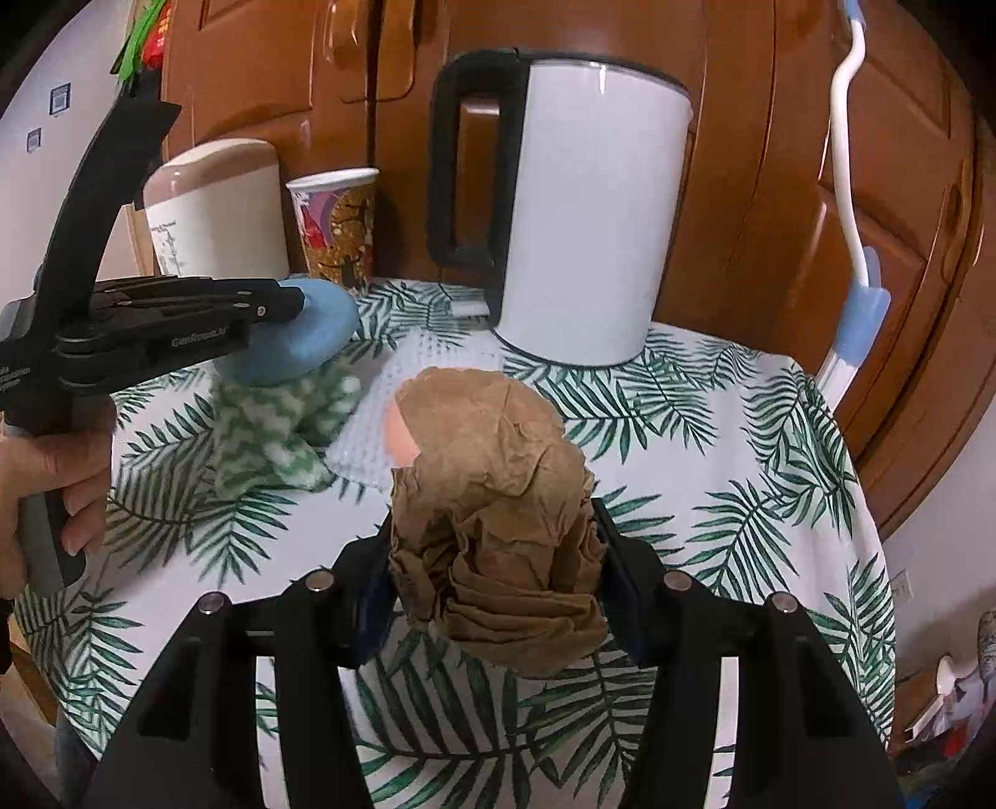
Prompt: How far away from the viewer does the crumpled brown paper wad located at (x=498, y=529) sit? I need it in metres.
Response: around 0.081 metres

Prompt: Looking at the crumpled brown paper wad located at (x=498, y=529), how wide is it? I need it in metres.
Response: around 0.050 metres

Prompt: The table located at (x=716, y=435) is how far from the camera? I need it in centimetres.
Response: around 23.6 centimetres

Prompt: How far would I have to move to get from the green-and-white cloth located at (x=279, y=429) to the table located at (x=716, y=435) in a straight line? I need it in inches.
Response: around 10.8 inches

